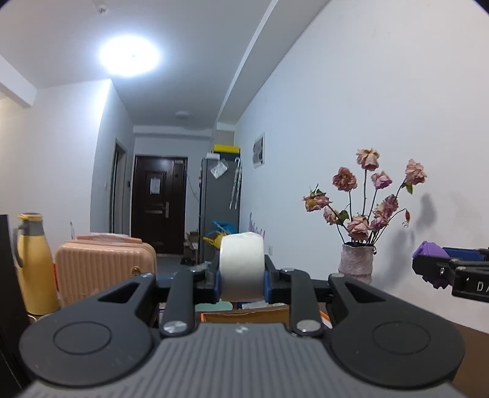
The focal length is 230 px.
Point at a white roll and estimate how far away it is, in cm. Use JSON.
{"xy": [241, 256], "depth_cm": 11.9}
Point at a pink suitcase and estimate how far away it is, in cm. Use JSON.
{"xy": [90, 263], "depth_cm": 49.4}
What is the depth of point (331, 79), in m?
1.200
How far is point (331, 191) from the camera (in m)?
1.251
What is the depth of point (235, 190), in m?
3.267
